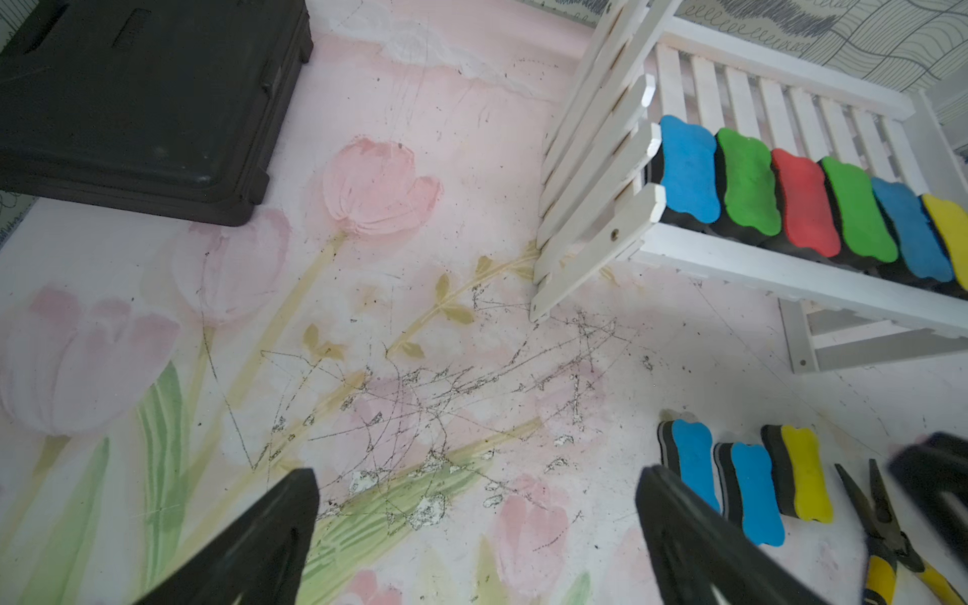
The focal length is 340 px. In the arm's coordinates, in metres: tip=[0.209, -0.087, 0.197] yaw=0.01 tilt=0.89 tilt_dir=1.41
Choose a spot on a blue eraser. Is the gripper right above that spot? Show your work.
Blue eraser: pixel (690, 196)
Where the gripper would land: (432, 463)
Gap right in the image ≈ 0.129 m
Gap up in the image ≈ 0.132 m
Image right, in the arm's axes = (cos(yaw), sin(yaw)) = (cos(0.01), sin(0.01)) = (1.000, 0.010)
Image up, in the arm's axes = (-sin(yaw), cos(yaw)) = (-0.010, 1.000)
Move = gap right × image right + gap up × image up = 0.129 × (1.000, 0.010) + 0.132 × (-0.010, 1.000) = (0.128, 0.133) m
Target = tip + move = (0.209, -0.087) + (0.128, 0.133) = (0.337, 0.046) m
Distance to move = √(0.128² + 0.133²) = 0.185 m
Lined up (within 0.02 m)? 0.185 ≥ 0.02, so no
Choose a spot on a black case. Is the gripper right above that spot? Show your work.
Black case: pixel (146, 91)
Where the gripper would land: (432, 463)
Gap right in the image ≈ -0.222 m
Gap up in the image ≈ 0.233 m
Image right, in the arm's axes = (cos(yaw), sin(yaw)) = (cos(0.01), sin(0.01)) = (1.000, 0.010)
Image up, in the arm's axes = (-sin(yaw), cos(yaw)) = (-0.010, 1.000)
Move = gap right × image right + gap up × image up = -0.222 × (1.000, 0.010) + 0.233 × (-0.010, 1.000) = (-0.224, 0.231) m
Target = tip + move = (0.209, -0.087) + (-0.224, 0.231) = (-0.015, 0.144) m
Distance to move = √((-0.224)² + 0.231²) = 0.322 m
Lined up (within 0.02 m)? 0.322 ≥ 0.02, so no
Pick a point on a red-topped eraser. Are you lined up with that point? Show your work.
Red-topped eraser: pixel (808, 217)
Where the gripper would land: (432, 463)
Gap right in the image ≈ 0.206 m
Gap up in the image ≈ 0.127 m
Image right, in the arm's axes = (cos(yaw), sin(yaw)) = (cos(0.01), sin(0.01)) = (1.000, 0.010)
Image up, in the arm's axes = (-sin(yaw), cos(yaw)) = (-0.010, 1.000)
Move = gap right × image right + gap up × image up = 0.206 × (1.000, 0.010) + 0.127 × (-0.010, 1.000) = (0.205, 0.129) m
Target = tip + move = (0.209, -0.087) + (0.205, 0.129) = (0.414, 0.042) m
Distance to move = √(0.205² + 0.129²) = 0.242 m
Lined up (within 0.02 m)? 0.242 ≥ 0.02, so no
